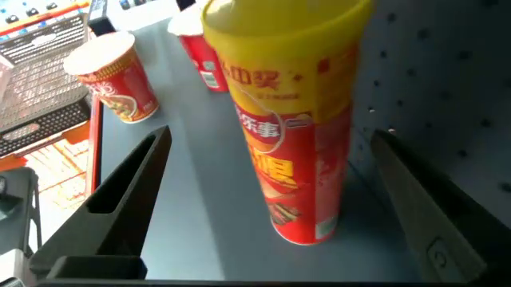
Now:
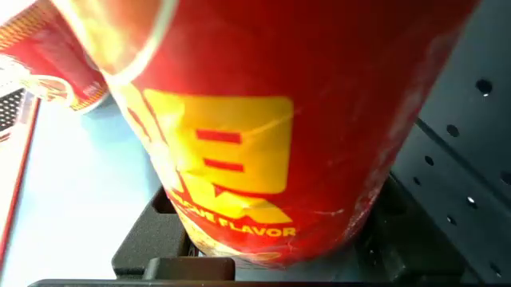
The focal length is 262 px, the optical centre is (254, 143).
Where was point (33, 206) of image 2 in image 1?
hidden
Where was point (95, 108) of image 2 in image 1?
[147, 118]
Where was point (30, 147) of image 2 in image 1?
[100, 145]
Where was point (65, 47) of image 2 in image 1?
[138, 77]
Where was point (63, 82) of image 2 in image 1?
[133, 100]
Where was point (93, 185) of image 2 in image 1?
hidden
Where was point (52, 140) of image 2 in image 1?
[116, 141]
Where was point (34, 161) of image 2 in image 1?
[105, 155]
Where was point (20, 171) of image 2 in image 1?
[94, 162]
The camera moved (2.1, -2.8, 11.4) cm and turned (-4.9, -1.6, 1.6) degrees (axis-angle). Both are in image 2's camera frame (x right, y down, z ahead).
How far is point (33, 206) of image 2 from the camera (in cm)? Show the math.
Same point in image 1: hidden, so can't triangulate
Estimated depth ~ 23.0 cm
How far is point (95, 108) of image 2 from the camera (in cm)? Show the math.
Same point in image 1: (147, 118)
Lens distortion: small
With the camera's turn undone = (147, 118) rotated by (4.9, 1.6, -1.6) degrees = (153, 98)
Parallax in x = 153 - 95 = 58 px
Pixels from centre = 153 - 254 = -101 px
Depth = (focal length * move right - pixels from centre * move ahead) / parallax = (262 * 2.1 - (-101) * 11.4) / 58 = (550.2 - (-1151.4)) / 58 = 1701.6 / 58 = 29.3 cm
